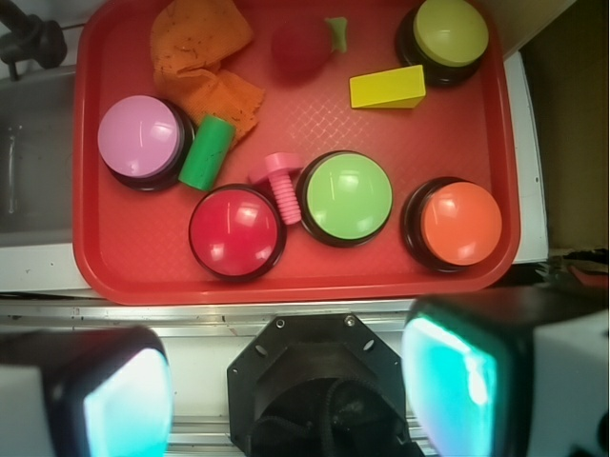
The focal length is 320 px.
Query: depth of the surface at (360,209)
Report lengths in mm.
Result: 265 millimetres
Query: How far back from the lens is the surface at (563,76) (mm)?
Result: 277 millimetres
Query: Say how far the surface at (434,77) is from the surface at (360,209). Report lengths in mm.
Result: 149 millimetres
